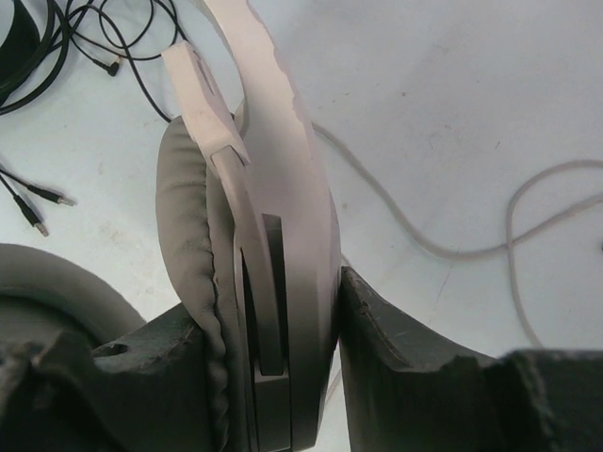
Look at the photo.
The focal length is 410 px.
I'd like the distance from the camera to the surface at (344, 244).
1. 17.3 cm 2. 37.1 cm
2.
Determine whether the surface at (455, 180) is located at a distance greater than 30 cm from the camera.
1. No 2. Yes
2.
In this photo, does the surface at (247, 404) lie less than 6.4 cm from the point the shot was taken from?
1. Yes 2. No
2.
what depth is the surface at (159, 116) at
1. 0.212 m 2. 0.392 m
2.
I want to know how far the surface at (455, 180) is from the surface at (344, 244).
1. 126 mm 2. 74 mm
1.
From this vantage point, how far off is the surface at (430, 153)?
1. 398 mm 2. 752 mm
1.
